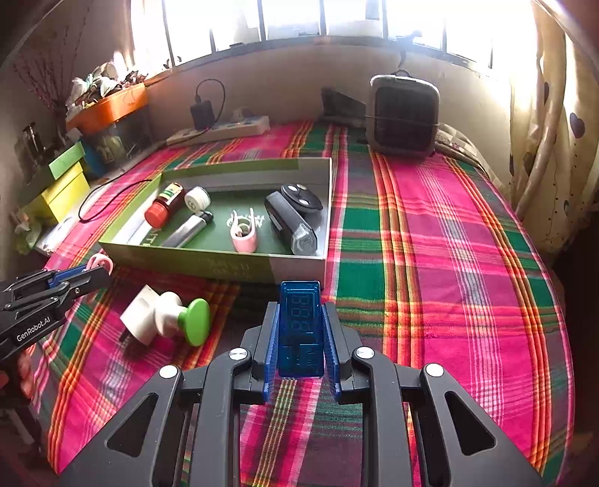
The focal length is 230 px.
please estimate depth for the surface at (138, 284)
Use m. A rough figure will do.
0.19 meters

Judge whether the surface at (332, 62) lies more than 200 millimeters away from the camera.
yes

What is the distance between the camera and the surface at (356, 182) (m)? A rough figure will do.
0.27 meters

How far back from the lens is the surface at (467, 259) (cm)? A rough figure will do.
18 centimeters

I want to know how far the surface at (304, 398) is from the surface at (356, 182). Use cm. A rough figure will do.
24 centimeters

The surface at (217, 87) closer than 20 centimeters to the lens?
no

